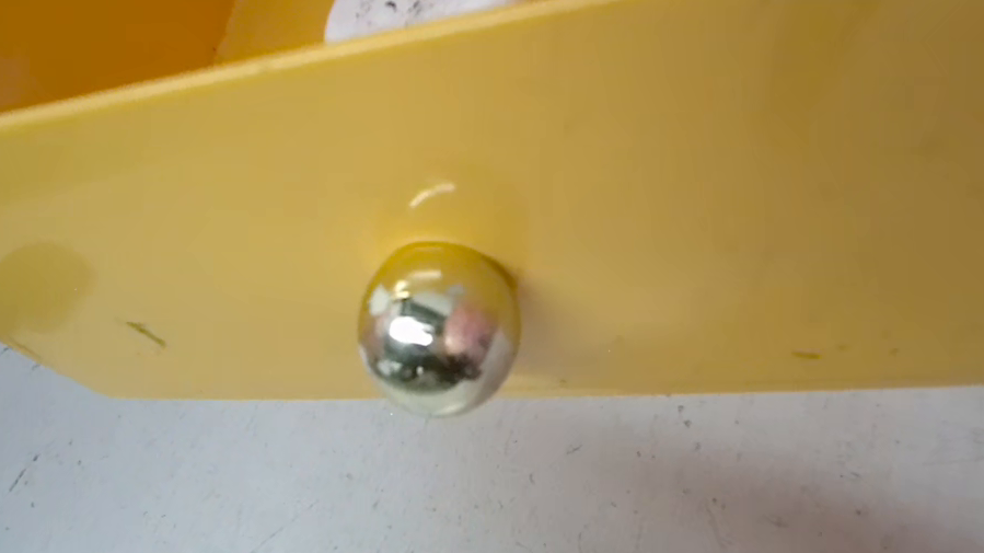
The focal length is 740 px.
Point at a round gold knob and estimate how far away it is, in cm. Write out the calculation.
Position in the image: (439, 332)
Edges: (411, 410), (465, 247)
Size in pixels = √((465 − 411)² + (410 − 247)²) = 172 px
Real size ≈ 2.2 cm
Distance from the camera = focal length × real size / size in pixels = 740 × 2.2 / 172 = 9.5 cm
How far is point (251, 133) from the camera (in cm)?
9.1
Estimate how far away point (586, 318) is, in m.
0.112
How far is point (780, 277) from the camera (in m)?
0.097
